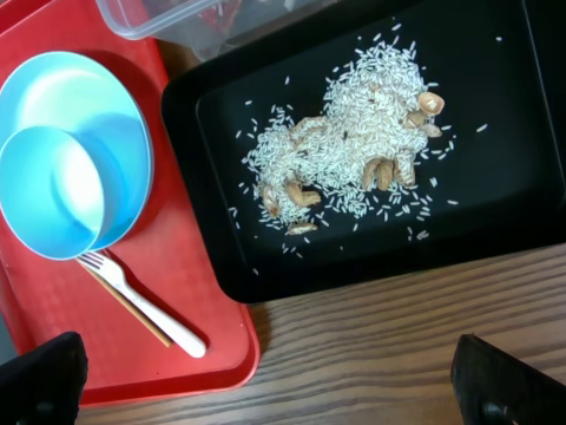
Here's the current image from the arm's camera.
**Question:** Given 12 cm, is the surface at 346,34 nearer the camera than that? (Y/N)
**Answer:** N

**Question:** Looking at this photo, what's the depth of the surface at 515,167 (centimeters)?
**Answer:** It's about 27.2 cm away.

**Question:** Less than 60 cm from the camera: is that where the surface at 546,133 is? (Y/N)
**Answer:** Y

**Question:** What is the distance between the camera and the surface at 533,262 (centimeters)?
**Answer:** 28.4 cm, roughly.

